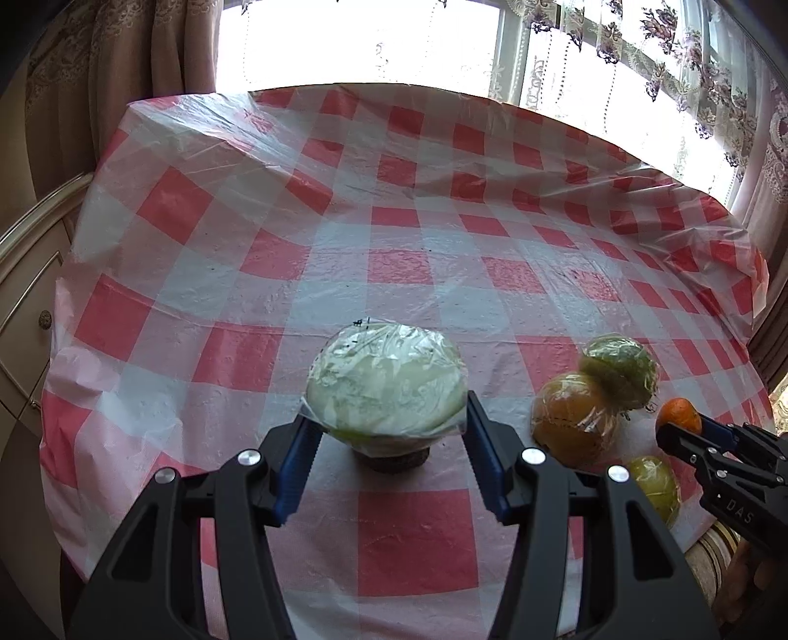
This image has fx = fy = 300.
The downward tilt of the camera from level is 44°.
